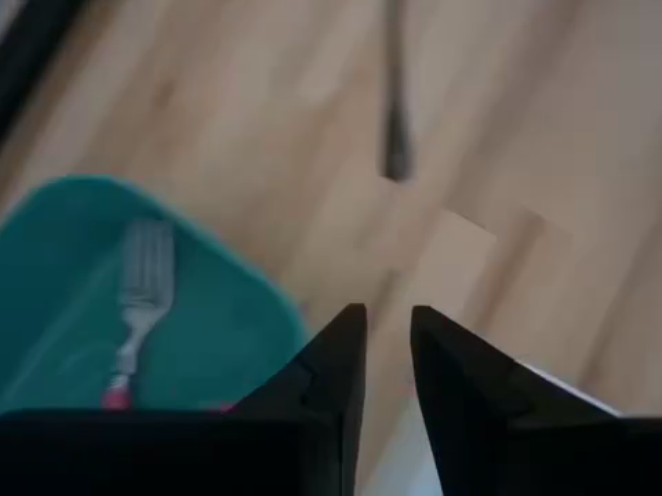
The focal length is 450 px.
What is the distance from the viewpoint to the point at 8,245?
8.06 inches

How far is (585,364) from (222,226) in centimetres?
25.2

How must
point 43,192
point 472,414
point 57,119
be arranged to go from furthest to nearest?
point 57,119 > point 43,192 > point 472,414

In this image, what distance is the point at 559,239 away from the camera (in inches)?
11.29

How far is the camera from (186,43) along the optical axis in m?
0.281

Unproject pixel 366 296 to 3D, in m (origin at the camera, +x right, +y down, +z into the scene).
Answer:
(0.023, 0.031, 0.281)

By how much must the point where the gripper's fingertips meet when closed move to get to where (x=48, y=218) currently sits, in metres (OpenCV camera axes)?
(-0.145, -0.034, 0.101)

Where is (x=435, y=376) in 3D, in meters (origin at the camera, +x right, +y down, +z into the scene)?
(0.020, 0.025, 0.084)

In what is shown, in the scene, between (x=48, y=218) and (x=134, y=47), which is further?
(x=134, y=47)

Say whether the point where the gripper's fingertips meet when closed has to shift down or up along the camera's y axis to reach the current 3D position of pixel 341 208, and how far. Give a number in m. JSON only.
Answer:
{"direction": "up", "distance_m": 0.045}

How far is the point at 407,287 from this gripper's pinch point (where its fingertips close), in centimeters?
17.6

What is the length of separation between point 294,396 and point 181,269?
0.228 metres

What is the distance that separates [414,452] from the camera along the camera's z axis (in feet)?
0.905

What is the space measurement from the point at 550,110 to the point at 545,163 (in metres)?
0.036

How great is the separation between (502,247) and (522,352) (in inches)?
2.74

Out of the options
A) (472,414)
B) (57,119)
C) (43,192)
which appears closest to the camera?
(472,414)

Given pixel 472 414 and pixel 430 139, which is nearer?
pixel 472 414

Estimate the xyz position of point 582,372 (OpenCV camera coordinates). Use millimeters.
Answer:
(167, 83, 284)

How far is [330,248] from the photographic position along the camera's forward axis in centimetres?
28.1

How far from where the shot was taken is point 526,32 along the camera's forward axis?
11.42 inches

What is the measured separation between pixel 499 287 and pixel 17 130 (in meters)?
0.311

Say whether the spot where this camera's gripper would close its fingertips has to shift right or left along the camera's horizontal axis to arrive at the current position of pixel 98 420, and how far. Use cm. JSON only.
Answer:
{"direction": "left", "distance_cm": 3.5}

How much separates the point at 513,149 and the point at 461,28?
0.087 meters

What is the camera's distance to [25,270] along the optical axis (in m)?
0.223

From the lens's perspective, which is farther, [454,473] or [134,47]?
[134,47]

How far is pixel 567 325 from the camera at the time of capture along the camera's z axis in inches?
11.22

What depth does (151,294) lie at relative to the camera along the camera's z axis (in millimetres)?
270
